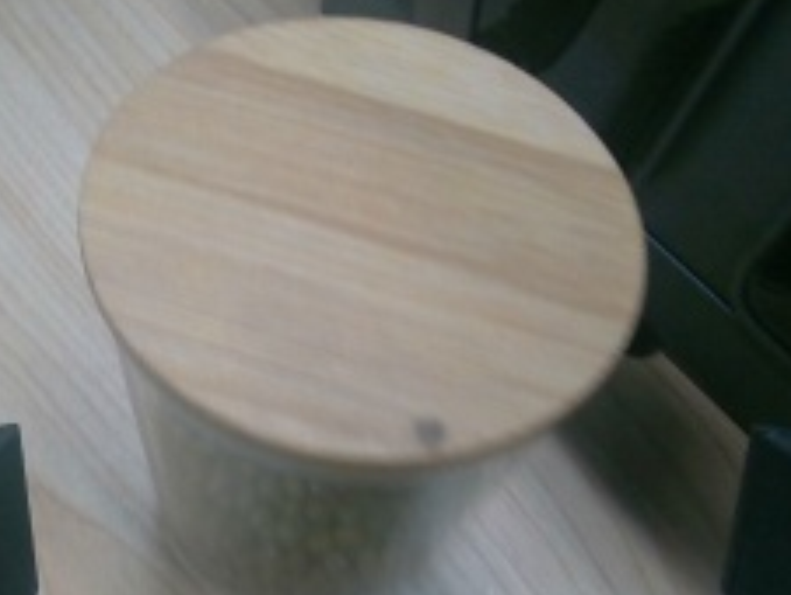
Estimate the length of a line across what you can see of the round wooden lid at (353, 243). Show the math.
Physical span ≈ 6.8 cm
Edges: (82, 243), (642, 243)
Span in the image = 642 - 82 = 560 px
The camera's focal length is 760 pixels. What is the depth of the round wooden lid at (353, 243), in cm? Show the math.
Distance from the camera = focal length · physical span / span in the image = 760 · 6.8 / 560 = 9.2 cm
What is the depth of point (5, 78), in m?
0.218
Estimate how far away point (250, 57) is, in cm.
10.6
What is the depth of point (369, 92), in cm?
10.4
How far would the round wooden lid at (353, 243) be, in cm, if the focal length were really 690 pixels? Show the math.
Distance from the camera = focal length · physical span / span in the image = 690 · 6.8 / 560 = 8.4 cm
